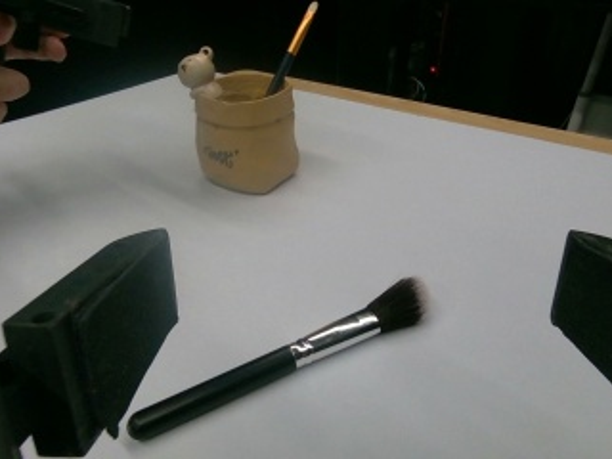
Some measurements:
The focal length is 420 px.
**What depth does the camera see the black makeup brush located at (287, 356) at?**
Approximately 19.3 centimeters.

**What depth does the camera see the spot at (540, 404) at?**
Approximately 17.5 centimeters.

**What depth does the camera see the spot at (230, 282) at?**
Approximately 25.4 centimeters.

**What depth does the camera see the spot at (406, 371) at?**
Approximately 19.4 centimeters.

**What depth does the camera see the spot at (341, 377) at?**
Approximately 19.4 centimeters.

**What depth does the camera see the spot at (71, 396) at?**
Approximately 6.1 centimeters.

